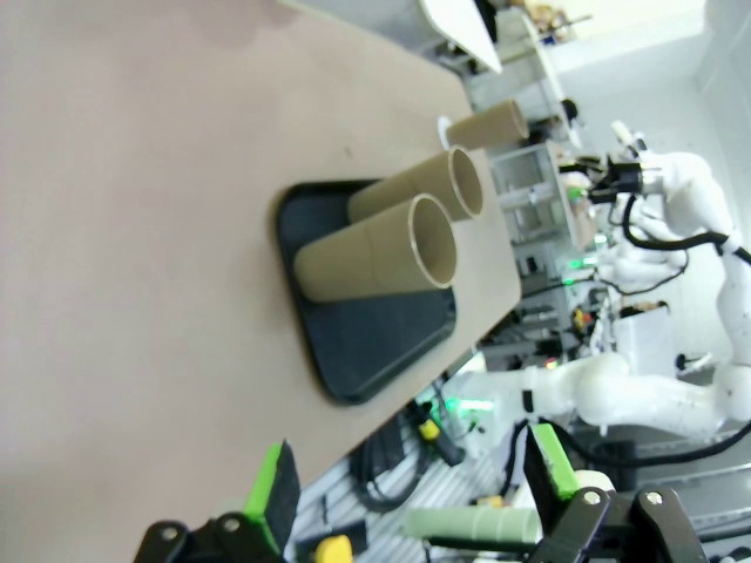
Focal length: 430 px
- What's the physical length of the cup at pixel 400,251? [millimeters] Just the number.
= 164
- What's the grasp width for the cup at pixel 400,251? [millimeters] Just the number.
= 71
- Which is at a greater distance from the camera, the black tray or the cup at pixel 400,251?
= black tray
